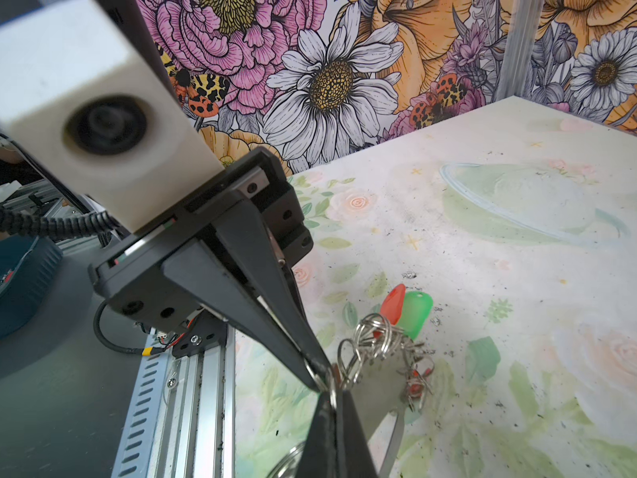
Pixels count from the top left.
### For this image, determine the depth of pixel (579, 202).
Around 36cm.

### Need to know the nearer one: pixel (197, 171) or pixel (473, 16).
Pixel (197, 171).

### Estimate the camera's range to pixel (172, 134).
Around 9cm.

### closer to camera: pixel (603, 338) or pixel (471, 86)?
Pixel (603, 338).

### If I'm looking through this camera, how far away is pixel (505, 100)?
Around 63cm.

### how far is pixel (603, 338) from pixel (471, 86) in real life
Around 62cm.

